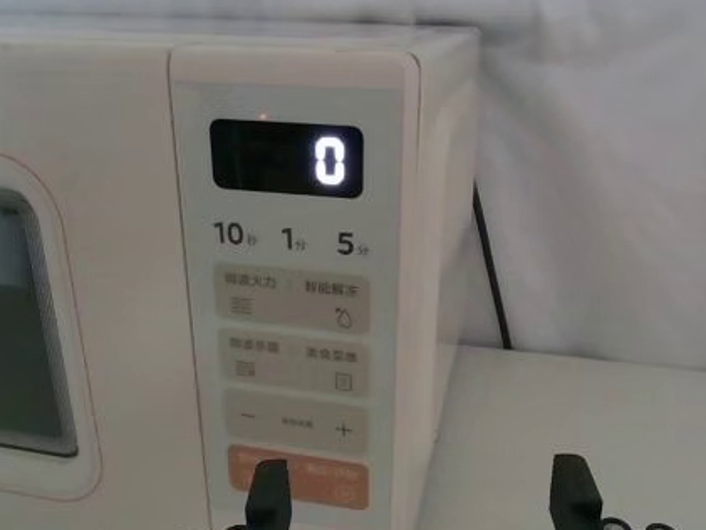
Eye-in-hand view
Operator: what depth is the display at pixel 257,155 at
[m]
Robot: 0.218
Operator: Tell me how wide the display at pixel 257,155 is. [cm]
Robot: 2.3
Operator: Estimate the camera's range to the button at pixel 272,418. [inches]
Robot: 10.0
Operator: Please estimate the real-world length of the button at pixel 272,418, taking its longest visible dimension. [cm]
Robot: 5.5
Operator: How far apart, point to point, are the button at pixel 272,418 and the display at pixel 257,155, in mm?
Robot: 103
